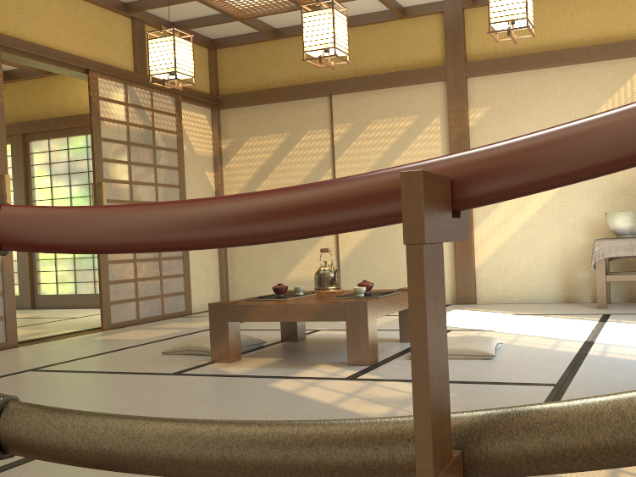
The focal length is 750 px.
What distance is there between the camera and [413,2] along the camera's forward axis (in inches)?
292

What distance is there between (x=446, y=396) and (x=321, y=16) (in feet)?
13.9

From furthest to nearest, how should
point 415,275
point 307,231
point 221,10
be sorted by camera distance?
1. point 221,10
2. point 307,231
3. point 415,275

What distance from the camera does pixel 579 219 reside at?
272 inches

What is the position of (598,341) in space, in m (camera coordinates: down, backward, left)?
(0.62, -4.44, -1.70)

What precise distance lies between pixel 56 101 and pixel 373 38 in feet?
13.8

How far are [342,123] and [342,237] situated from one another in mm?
1203

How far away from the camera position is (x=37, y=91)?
31.8 feet

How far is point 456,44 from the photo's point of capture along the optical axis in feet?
24.0

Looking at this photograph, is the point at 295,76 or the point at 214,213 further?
the point at 295,76

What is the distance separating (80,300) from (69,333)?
2.98m

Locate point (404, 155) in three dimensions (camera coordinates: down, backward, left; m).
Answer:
(-0.85, -7.64, -0.88)

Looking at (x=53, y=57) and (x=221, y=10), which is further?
(x=221, y=10)

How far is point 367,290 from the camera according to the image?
4.57 m

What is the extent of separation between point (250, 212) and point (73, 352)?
480cm

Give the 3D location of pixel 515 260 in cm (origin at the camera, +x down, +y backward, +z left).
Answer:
(21, -718, -191)

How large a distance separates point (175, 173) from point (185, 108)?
82 centimetres

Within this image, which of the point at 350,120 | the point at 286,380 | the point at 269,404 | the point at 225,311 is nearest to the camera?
the point at 269,404

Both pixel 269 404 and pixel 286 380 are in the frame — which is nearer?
pixel 269 404

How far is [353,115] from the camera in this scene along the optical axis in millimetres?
7879

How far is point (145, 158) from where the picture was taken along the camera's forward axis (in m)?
7.28

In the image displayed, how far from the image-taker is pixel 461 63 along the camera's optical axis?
287 inches

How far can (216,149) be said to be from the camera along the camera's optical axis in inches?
335
